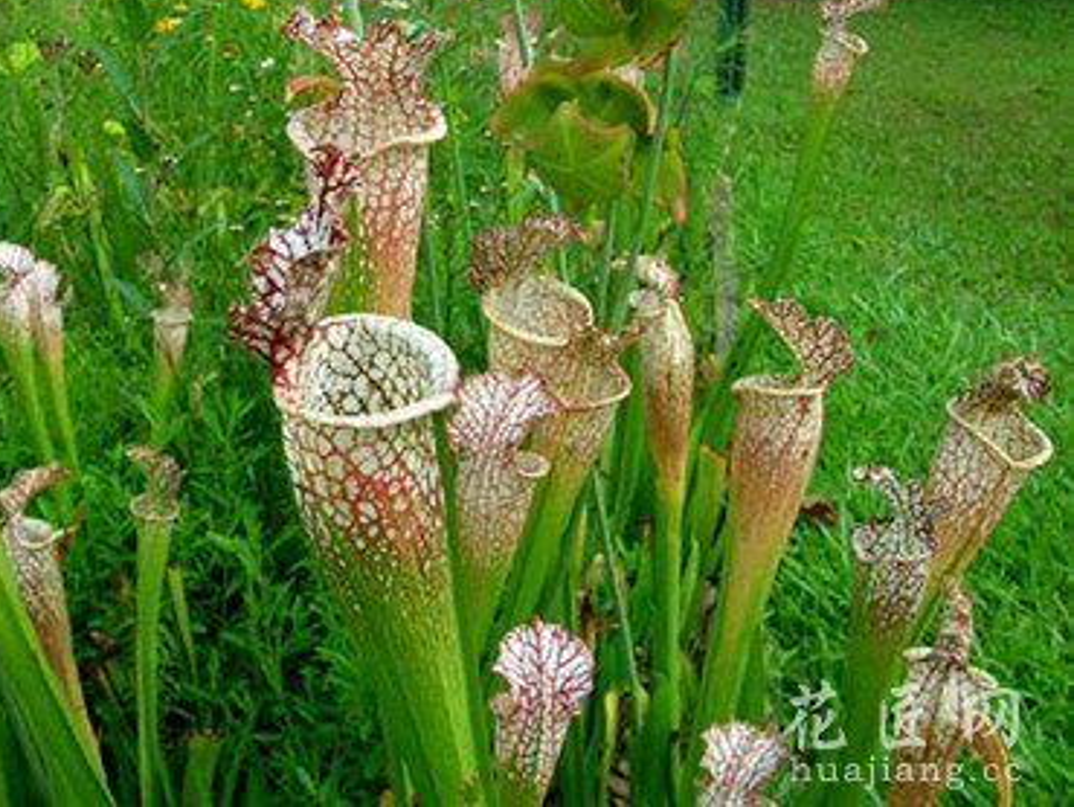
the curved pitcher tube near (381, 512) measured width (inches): 2.3
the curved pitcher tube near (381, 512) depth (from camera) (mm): 997
